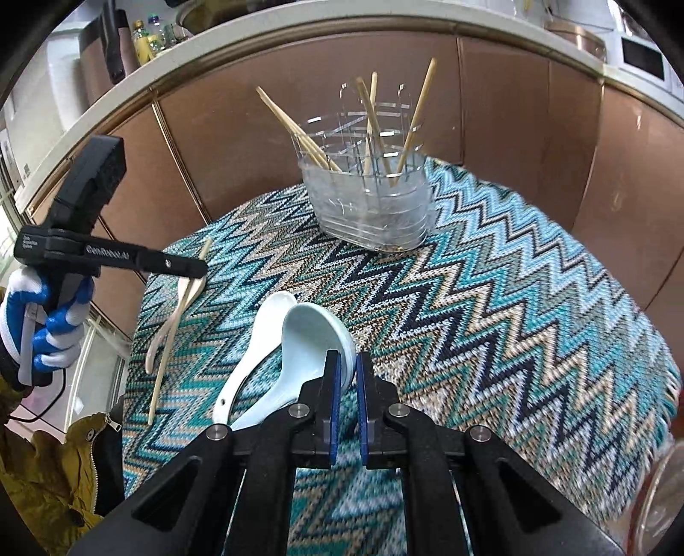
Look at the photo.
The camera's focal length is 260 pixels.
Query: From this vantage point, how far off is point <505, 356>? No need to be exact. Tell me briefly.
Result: The estimated depth of point <505, 356> from the camera is 18 centimetres.
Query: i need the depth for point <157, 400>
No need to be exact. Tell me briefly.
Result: Relative to the camera, point <157, 400> sits at a depth of 20 centimetres.
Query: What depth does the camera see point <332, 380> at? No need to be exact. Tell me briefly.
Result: Relative to the camera, point <332, 380> sits at a depth of 9 centimetres.
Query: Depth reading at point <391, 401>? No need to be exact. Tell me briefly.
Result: In this image, the depth of point <391, 401> is roughly 9 centimetres.
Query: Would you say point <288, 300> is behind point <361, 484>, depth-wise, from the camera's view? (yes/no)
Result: Yes
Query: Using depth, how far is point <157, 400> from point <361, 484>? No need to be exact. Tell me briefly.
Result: The actual distance between point <157, 400> and point <361, 484> is close to 21 centimetres.
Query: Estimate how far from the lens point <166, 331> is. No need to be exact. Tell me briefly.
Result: Relative to the camera, point <166, 331> sits at a depth of 25 centimetres.
